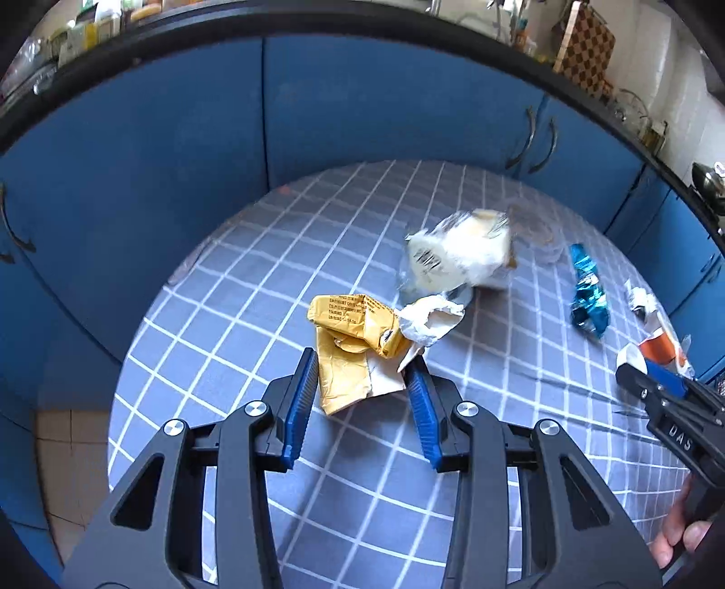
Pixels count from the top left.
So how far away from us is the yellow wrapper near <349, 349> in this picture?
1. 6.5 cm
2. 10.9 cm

2

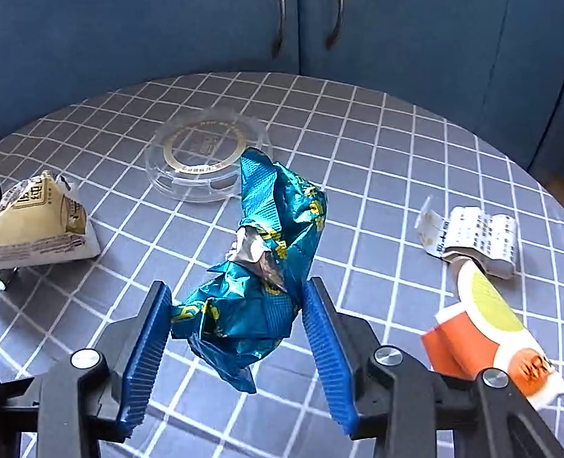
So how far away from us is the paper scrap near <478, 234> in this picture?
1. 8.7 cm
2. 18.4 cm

2

